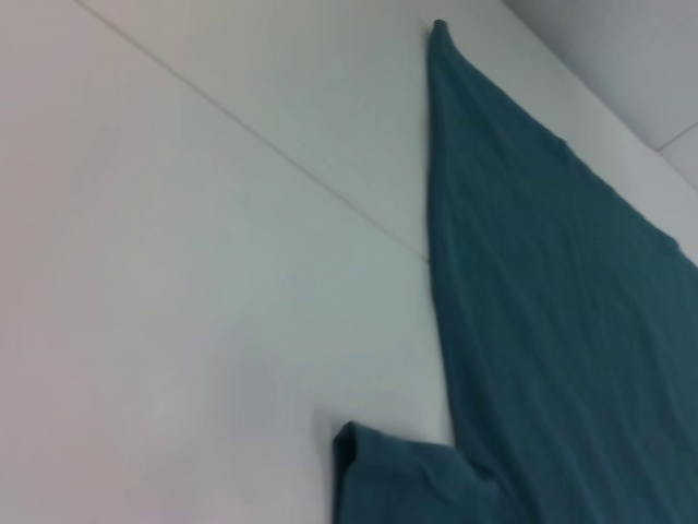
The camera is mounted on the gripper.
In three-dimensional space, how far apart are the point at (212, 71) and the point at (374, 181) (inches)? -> roughly 4.4 inches
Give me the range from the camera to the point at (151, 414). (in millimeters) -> roughly 218 millimeters
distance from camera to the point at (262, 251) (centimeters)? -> roughly 29.5 centimeters
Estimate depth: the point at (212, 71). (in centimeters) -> roughly 34.3 centimeters
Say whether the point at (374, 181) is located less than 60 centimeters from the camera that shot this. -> yes
